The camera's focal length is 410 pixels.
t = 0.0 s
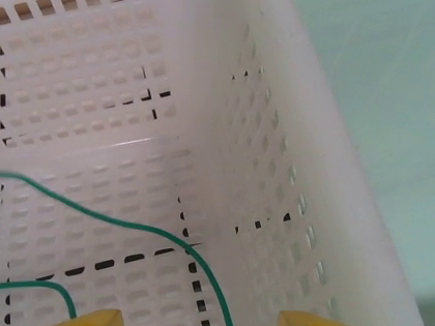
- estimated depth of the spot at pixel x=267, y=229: 16cm.
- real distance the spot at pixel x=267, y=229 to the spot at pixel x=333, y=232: 5cm.
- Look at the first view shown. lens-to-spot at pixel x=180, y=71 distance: 21cm.
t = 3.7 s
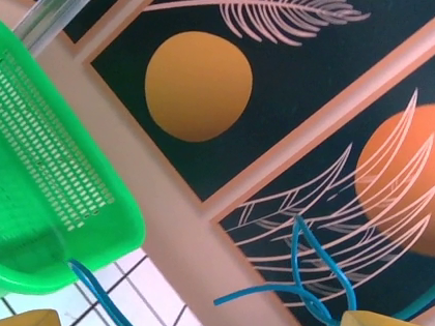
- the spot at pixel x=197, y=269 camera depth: 70cm.
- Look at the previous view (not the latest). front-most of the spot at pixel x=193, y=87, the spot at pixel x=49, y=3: The spot at pixel x=49, y=3.
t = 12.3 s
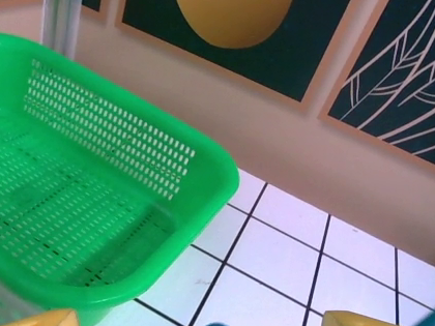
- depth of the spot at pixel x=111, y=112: 48cm.
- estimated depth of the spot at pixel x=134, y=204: 47cm.
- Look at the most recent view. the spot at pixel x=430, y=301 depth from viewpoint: 51cm.
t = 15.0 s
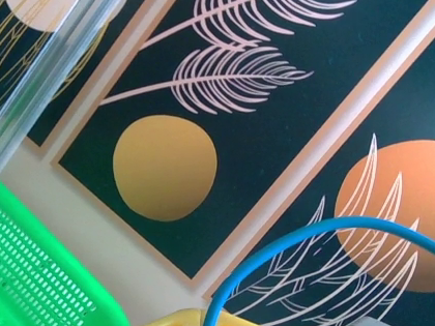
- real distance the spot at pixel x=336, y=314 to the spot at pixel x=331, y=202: 18cm.
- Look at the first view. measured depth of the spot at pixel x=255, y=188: 17cm.
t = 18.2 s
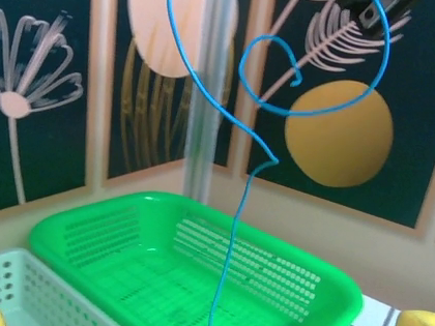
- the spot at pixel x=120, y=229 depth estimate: 63cm.
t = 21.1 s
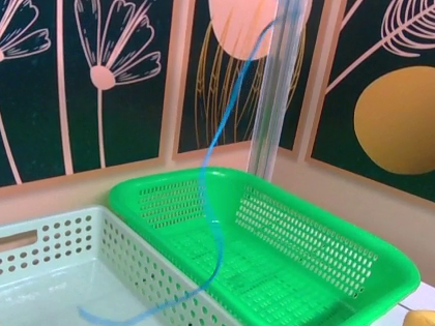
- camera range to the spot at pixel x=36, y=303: 47cm.
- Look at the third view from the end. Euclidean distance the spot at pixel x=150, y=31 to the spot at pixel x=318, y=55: 27cm.
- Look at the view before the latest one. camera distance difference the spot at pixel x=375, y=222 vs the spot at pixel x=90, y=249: 10cm.
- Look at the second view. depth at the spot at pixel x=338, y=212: 66cm.
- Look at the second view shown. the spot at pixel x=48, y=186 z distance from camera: 49cm.
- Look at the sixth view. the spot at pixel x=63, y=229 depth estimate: 52cm.
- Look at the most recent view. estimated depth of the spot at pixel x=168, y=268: 45cm.
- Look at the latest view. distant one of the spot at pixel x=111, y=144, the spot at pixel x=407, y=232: The spot at pixel x=407, y=232.
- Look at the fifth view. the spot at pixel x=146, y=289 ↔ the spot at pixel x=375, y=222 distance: 39cm.
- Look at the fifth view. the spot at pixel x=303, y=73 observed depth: 71cm.
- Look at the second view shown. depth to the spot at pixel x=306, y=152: 66cm.
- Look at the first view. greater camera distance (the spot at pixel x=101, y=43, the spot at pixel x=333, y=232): The spot at pixel x=101, y=43.
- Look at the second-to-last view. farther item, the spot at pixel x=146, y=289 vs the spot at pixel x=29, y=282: The spot at pixel x=146, y=289.
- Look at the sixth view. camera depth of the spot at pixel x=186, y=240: 65cm.
